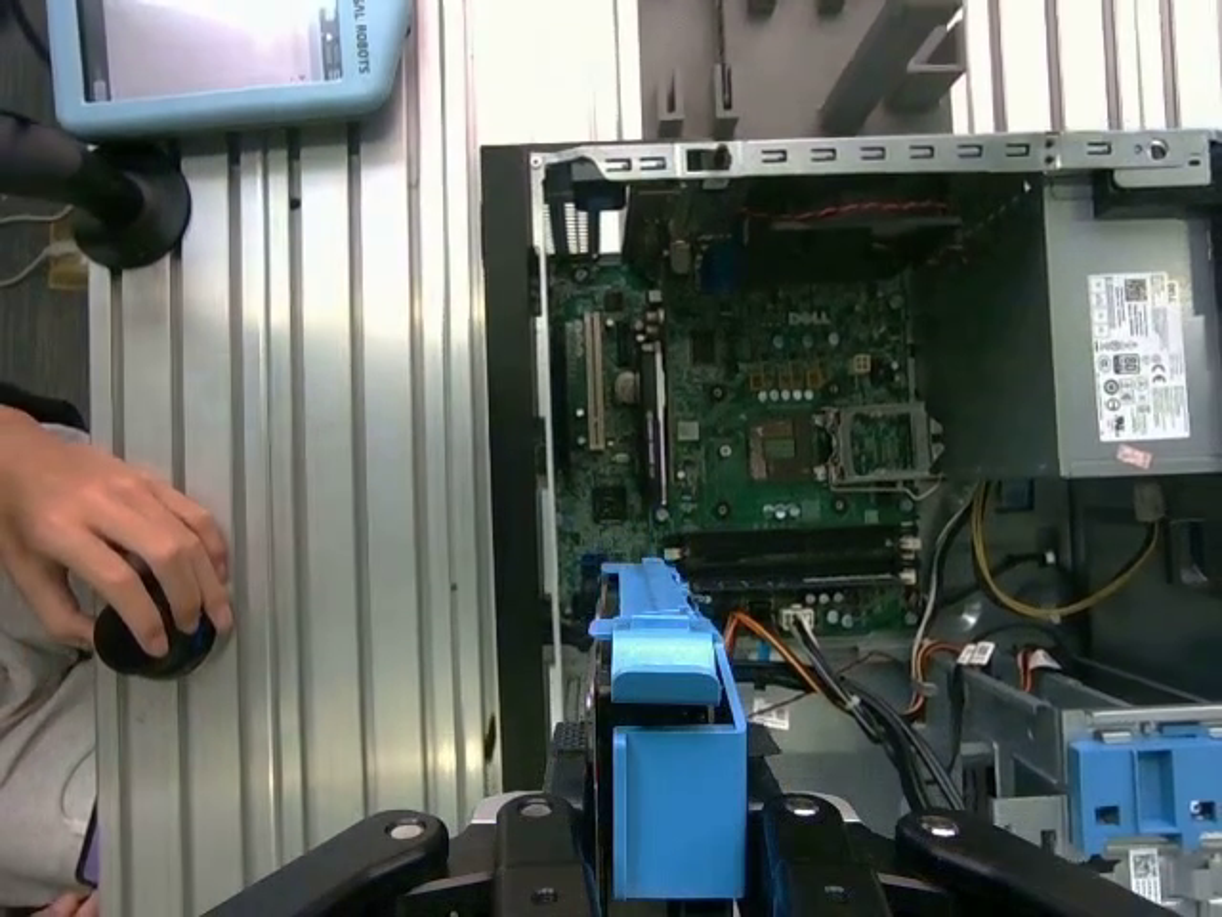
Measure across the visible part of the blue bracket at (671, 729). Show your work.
True size ~ 2.1 cm
Opposite edges: (613, 735), (746, 723)
Size in pixels = sqrt((746 - 613)**2 + (735 - 723)**2) = 134 px
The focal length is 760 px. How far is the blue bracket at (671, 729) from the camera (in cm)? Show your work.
Depth = focal length * true size / size in pixels = 760 * 2.1 / 134 = 11.9 cm
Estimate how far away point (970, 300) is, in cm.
41.8
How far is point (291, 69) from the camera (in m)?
0.47
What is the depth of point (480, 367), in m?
0.50
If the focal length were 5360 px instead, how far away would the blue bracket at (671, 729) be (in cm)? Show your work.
Depth = focal length * true size / size in pixels = 5360 * 2.1 / 134 = 84.0 cm
